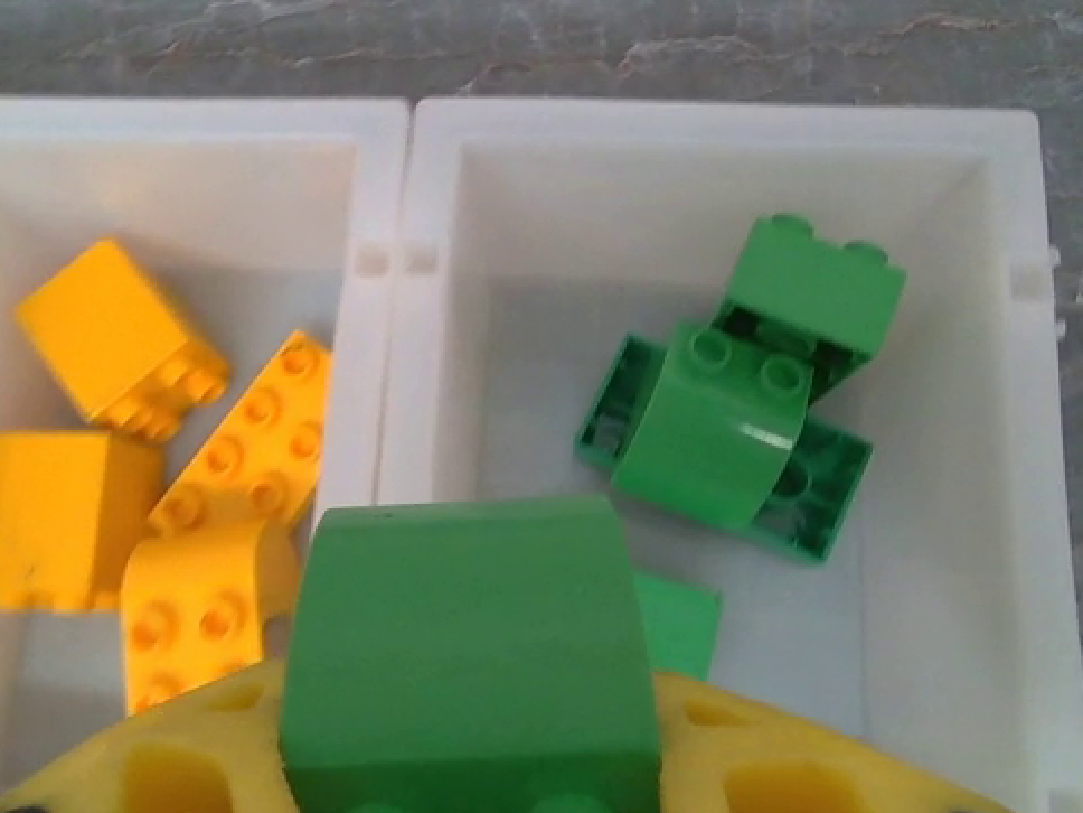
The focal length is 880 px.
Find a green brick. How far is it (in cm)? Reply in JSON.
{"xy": [802, 518], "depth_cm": 20.5}
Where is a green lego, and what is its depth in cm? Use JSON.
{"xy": [473, 731], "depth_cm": 7.1}
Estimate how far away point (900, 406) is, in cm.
20.2
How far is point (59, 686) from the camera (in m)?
0.229
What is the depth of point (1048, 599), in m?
0.145
